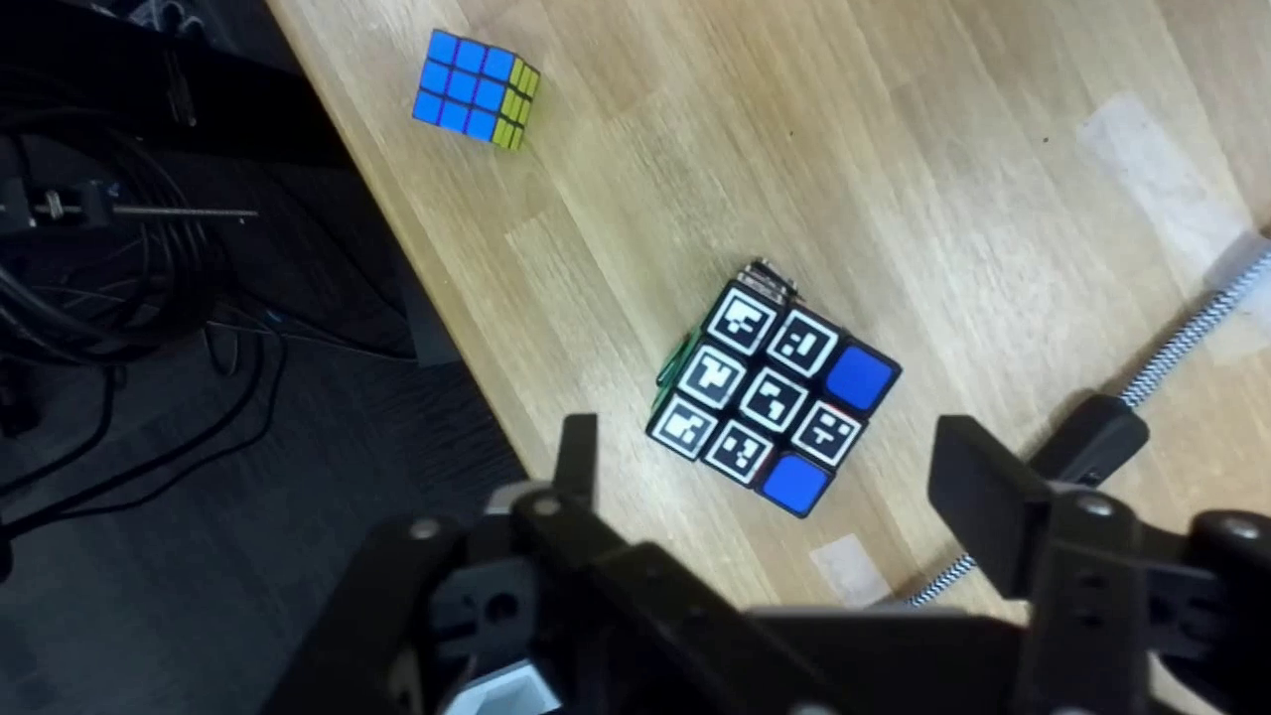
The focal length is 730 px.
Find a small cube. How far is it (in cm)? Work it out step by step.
Position in the image: (479, 82)
Opposite edges: (422, 73), (530, 106)
Apparent span = √((530 − 422)² + (106 − 73)²) = 113 px
Physical span ≈ 3.6 cm
Depth = focal length × physical span ÷ apparent span = 730 × 3.6 ÷ 113 = 23.3 cm
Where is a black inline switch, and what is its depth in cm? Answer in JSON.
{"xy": [1096, 440], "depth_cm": 23.4}
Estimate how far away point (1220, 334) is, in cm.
23.6
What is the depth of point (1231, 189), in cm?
22.7
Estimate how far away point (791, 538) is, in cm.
27.4
